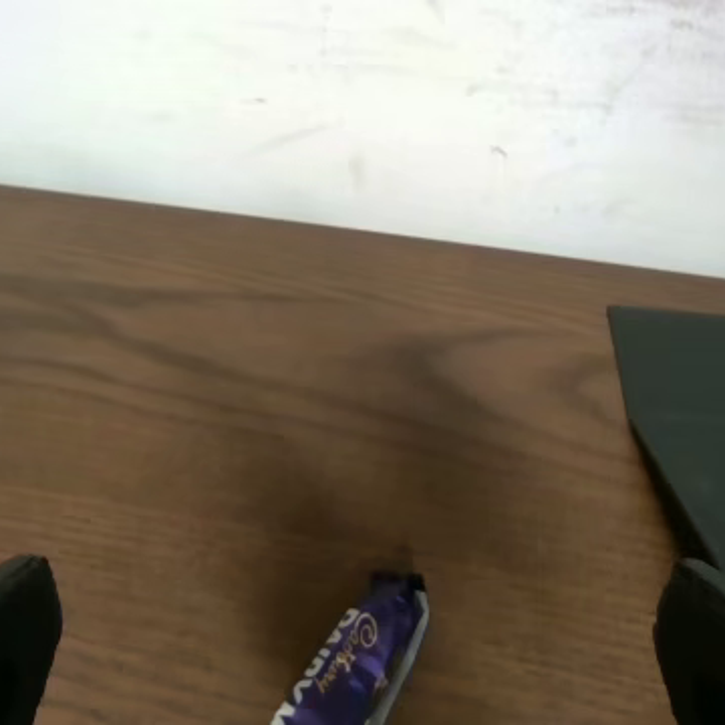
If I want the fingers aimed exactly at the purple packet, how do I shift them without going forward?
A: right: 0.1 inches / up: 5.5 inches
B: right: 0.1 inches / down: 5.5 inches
B
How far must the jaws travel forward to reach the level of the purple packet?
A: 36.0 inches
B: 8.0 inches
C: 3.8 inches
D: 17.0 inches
C
